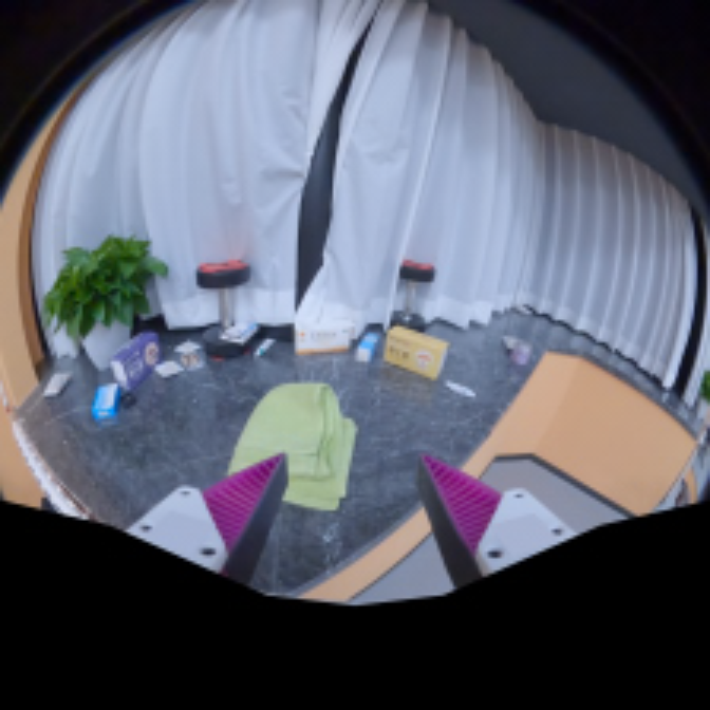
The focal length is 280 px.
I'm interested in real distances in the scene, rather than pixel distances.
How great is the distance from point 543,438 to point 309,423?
1.751m

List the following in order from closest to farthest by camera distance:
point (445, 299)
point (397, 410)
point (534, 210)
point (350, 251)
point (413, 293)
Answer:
point (397, 410) < point (350, 251) < point (413, 293) < point (445, 299) < point (534, 210)

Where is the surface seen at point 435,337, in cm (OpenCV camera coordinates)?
(31.3, -6.4, 104.9)

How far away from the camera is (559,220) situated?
133.2cm

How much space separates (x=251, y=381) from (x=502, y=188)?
1202 mm

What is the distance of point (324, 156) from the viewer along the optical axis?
2.101ft

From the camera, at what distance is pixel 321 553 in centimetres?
31.9

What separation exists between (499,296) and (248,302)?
1.281 meters

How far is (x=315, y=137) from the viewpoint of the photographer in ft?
1.896

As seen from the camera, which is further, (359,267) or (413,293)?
(413,293)

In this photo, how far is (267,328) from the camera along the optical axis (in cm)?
85.9

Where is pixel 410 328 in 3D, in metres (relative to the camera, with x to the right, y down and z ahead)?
(0.210, -0.099, 1.042)

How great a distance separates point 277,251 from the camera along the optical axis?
0.738 m

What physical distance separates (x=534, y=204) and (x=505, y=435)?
1.543m

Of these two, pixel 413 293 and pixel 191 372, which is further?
pixel 413 293

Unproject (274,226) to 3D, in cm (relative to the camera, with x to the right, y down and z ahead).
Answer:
(-22.2, -34.8, 68.1)

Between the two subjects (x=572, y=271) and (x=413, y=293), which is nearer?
(x=413, y=293)

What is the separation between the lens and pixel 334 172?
0.677 m

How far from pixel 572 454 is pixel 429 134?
6.544 feet

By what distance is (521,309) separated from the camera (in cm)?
166.5

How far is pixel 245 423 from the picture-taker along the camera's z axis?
21.30 inches

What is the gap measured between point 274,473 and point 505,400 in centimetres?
75.6

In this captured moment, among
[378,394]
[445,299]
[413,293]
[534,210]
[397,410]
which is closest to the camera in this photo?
[397,410]
